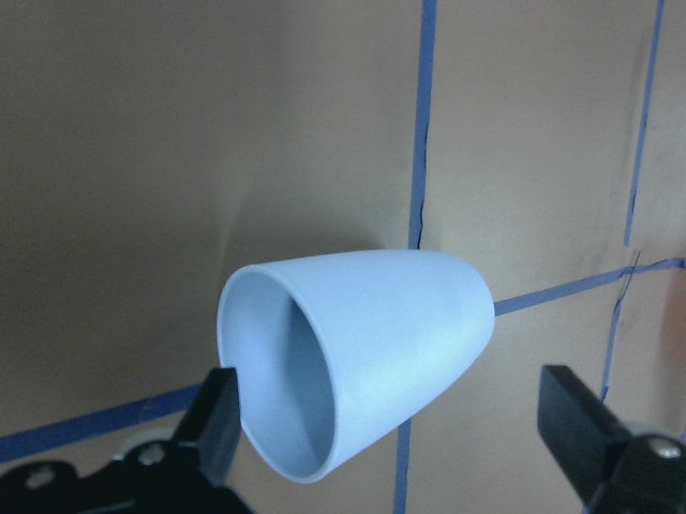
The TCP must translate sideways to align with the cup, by 1.5 cm left.
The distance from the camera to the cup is 15.6 cm.
